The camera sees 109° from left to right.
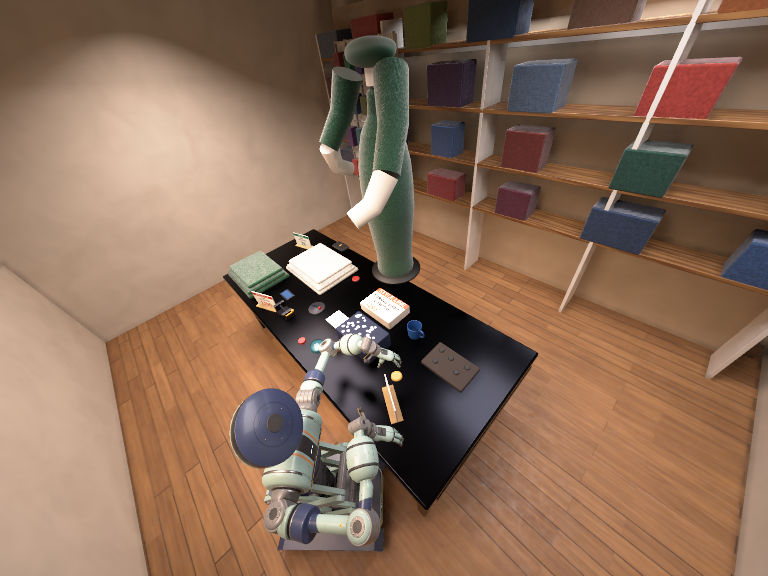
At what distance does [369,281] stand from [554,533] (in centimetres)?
207.2

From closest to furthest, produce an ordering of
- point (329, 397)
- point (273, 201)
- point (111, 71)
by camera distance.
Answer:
point (329, 397) < point (111, 71) < point (273, 201)

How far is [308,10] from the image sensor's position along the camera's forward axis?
10.953ft

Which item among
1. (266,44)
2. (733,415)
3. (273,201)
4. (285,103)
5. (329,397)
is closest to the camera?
(329,397)

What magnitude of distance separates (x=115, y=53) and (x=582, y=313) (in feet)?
16.633

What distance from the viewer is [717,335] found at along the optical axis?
91.44 inches

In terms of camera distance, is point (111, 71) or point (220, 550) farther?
point (111, 71)

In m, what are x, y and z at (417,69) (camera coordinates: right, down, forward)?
(0.360, -2.347, 2.960)

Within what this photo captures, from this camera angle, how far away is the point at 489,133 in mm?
2592

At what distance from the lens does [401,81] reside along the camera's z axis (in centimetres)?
134.7

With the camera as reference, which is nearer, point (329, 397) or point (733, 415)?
point (329, 397)

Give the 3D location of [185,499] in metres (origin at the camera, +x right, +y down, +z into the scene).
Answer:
(-1.464, 1.559, 2.032)

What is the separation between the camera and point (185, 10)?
8.715ft

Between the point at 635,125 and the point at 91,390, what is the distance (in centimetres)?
496.8

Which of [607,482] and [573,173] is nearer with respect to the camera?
[607,482]

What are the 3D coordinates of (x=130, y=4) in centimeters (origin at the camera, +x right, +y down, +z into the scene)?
(-222.7, -249.0, 242.0)

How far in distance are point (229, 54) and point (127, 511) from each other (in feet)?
13.989

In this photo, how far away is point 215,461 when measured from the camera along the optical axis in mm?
2201

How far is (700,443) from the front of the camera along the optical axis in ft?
6.304

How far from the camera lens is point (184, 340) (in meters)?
3.219

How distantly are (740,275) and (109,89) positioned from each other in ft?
17.080

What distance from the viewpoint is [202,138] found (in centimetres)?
315.8

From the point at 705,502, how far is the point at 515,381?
57.12 inches
